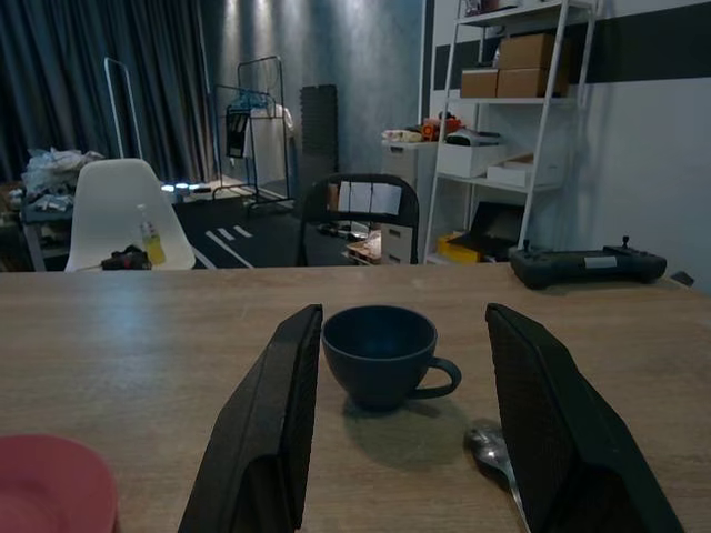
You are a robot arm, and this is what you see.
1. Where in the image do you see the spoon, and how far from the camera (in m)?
(x=493, y=449), 0.318 m
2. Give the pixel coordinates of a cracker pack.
This photo doesn't show any cracker pack.
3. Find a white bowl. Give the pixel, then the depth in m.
I can't spot any white bowl.
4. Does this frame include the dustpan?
No
